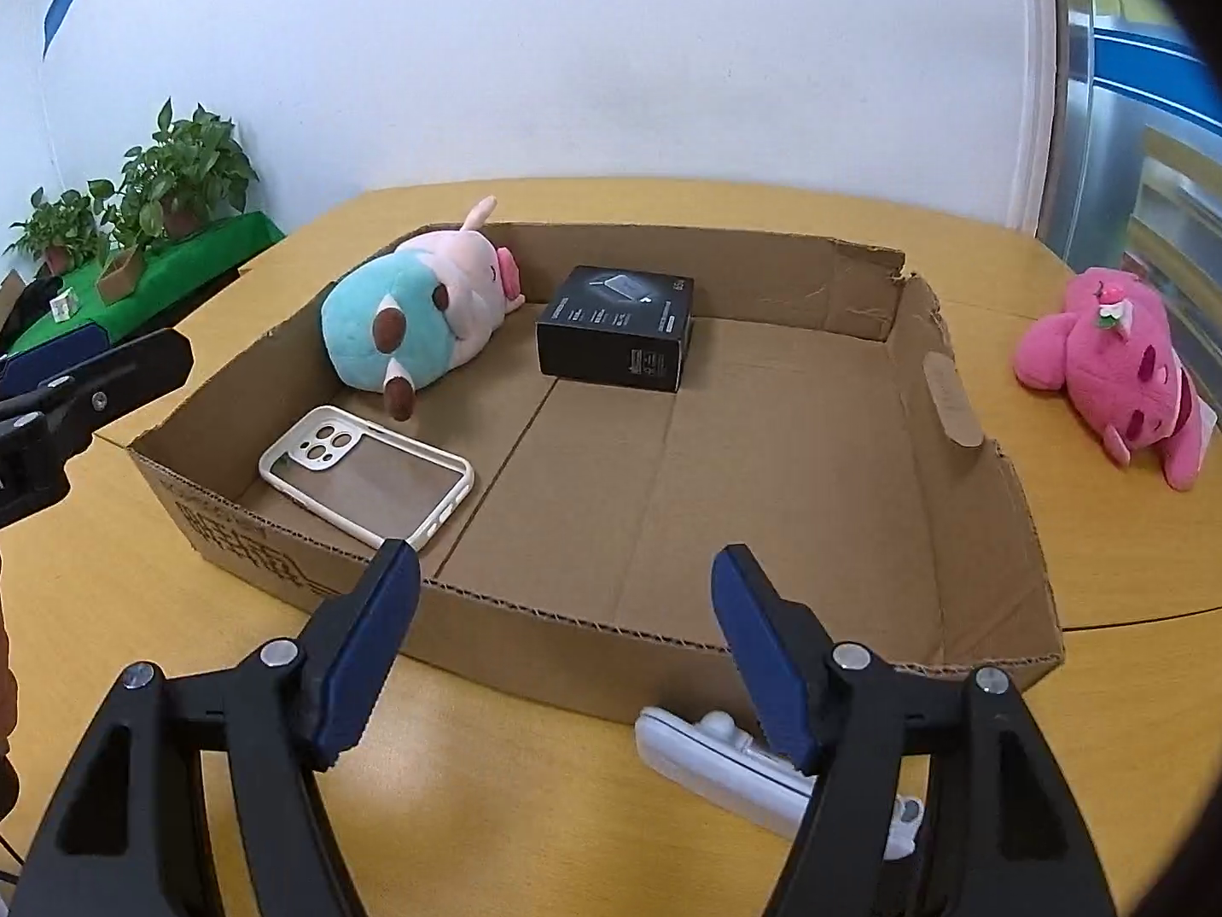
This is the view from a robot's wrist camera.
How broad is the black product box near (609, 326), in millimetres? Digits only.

105

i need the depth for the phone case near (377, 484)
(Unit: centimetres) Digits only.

31.3

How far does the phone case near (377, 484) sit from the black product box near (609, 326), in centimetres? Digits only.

18.5

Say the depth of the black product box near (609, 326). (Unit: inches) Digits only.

13.9

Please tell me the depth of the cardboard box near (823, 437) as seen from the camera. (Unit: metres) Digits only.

0.311

